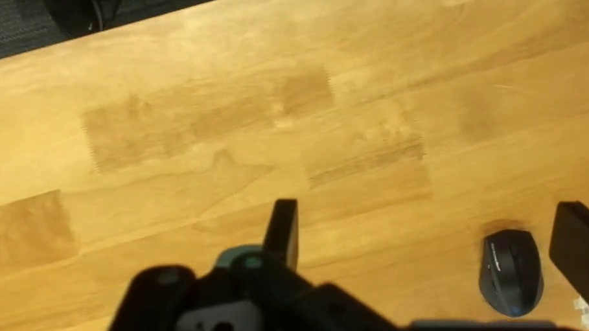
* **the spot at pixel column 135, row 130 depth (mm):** 544
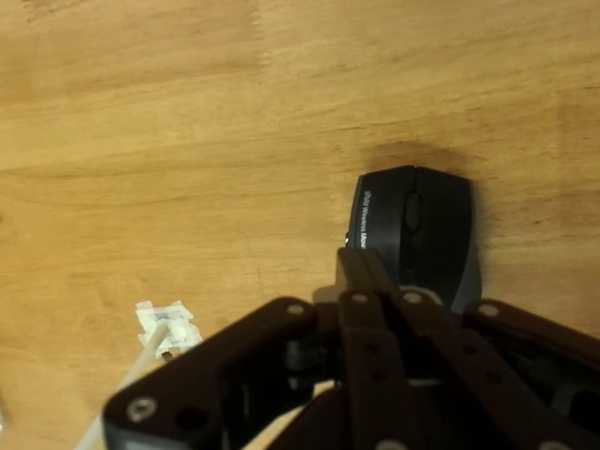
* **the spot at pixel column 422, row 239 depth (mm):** 218
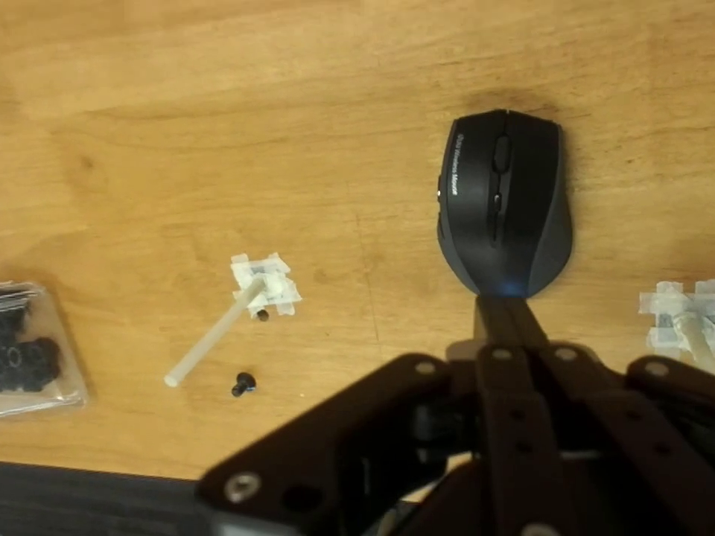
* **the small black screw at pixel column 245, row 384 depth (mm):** 404
